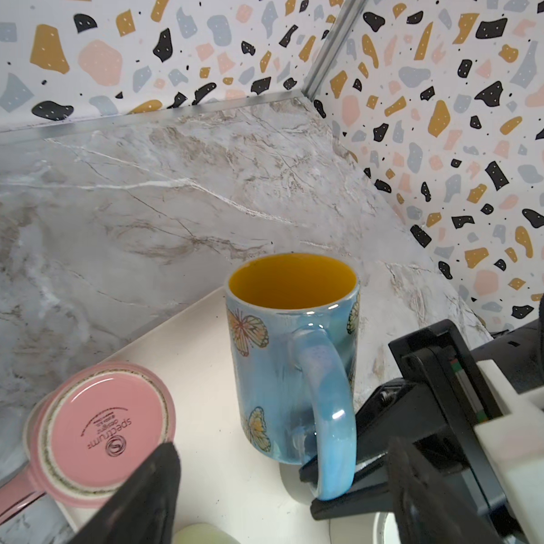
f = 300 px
Gripper needs clearance from the pink mug. Right or left?
Answer:
right
Please say whether the pink mug appears left or right of the handle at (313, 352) in the photo.
Answer:
left
